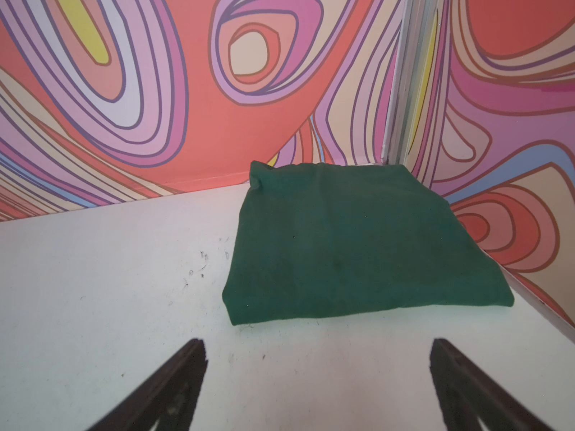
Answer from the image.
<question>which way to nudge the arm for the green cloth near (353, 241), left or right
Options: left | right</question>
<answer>right</answer>
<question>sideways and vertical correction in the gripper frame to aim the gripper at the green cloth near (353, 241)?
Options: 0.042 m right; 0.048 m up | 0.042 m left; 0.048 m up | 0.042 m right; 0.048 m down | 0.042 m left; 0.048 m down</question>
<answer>0.042 m right; 0.048 m down</answer>
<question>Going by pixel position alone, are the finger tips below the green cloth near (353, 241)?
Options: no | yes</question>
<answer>yes</answer>
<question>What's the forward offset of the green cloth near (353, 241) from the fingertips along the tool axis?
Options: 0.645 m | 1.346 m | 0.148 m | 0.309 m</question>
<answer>0.148 m</answer>
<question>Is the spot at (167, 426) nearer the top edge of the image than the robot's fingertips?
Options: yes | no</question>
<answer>no</answer>
